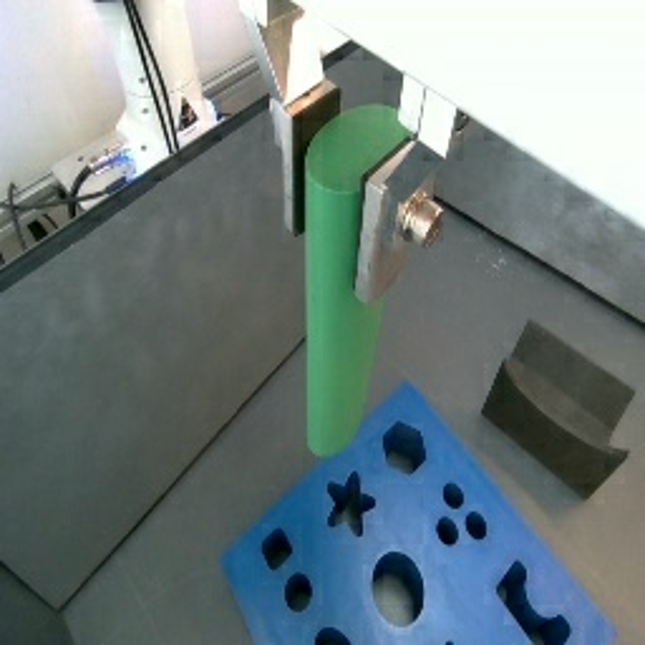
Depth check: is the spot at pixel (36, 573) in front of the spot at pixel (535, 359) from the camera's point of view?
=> Yes
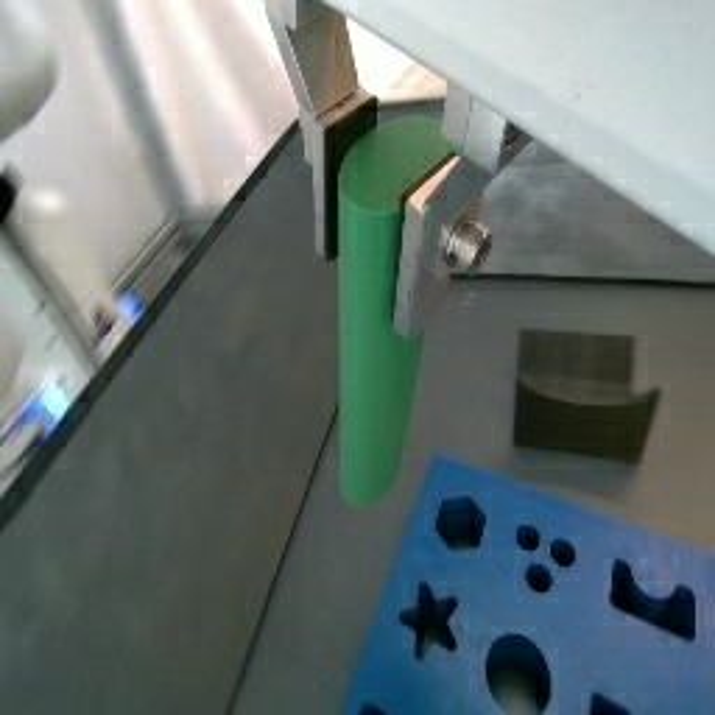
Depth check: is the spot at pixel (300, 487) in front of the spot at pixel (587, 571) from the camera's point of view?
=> No
